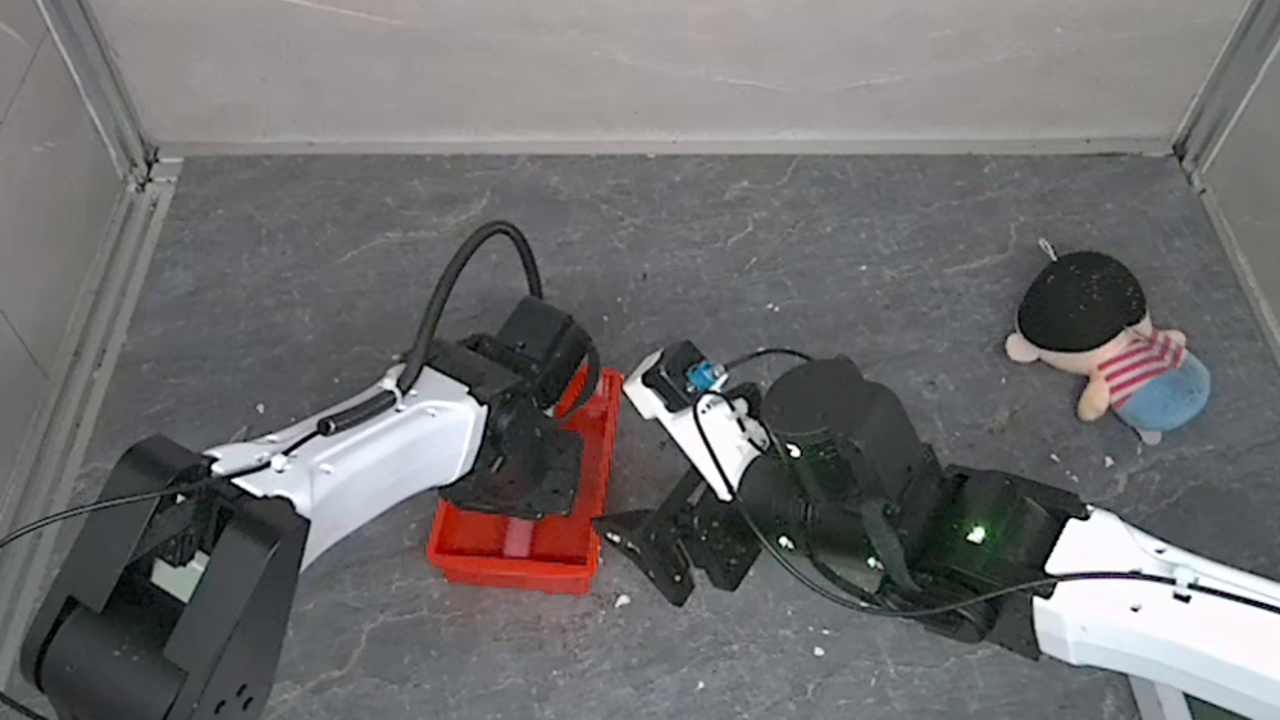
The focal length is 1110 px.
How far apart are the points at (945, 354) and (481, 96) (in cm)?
54.9
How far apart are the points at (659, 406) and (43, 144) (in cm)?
75.8
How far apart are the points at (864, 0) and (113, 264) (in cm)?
84.2
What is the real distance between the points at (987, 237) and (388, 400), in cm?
76.2
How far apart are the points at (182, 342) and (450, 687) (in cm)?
43.9
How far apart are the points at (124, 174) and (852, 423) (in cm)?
99.3
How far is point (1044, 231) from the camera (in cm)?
117.2
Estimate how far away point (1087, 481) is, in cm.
98.6
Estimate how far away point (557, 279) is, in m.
1.122
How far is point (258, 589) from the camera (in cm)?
47.0
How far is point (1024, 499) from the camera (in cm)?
56.9
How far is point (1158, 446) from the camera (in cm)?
100.2
